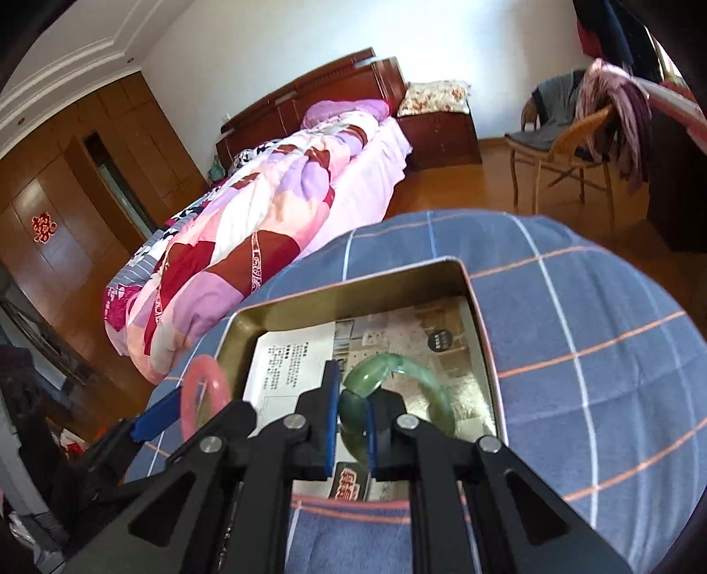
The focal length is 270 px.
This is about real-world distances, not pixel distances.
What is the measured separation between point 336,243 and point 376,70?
6.500ft

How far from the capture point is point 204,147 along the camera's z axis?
2590 mm

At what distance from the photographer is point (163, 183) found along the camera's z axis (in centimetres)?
246.0

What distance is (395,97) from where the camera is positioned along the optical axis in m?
1.52

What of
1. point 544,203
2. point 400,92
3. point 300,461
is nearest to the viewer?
point 300,461

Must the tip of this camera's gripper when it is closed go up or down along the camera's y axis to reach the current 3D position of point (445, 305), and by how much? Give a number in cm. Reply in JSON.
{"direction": "up", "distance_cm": 3.3}

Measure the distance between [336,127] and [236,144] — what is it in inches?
63.72

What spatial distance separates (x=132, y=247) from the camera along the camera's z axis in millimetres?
2142

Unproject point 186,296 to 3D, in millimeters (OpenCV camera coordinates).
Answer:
(-359, -11, 538)

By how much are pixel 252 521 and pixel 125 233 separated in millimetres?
3071

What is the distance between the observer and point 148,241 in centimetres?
146.7

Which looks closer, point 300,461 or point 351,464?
point 300,461

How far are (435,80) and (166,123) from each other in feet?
10.31

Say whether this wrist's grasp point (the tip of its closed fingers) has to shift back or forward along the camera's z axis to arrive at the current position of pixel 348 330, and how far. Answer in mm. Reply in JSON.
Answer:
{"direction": "forward", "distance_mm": 97}

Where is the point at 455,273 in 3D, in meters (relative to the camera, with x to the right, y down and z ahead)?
(0.078, -0.020, 0.180)

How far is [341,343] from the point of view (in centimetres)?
22.0

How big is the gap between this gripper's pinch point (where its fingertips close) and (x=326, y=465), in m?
0.07

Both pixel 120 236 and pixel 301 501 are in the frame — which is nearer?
pixel 301 501

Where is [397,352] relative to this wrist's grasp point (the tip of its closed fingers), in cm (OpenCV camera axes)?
(3.7, 0.1, 6.4)

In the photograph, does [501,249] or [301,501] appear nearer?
[301,501]

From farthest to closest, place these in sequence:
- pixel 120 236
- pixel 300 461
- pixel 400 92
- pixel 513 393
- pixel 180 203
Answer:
pixel 180 203
pixel 120 236
pixel 400 92
pixel 513 393
pixel 300 461

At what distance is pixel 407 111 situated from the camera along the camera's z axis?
4.919 feet

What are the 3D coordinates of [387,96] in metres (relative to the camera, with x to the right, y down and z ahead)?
(0.307, -1.496, 1.544)

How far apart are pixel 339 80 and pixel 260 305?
218.7 cm

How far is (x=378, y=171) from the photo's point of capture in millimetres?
1218

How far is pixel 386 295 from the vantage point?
0.21 m

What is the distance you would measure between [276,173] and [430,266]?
80.7 cm
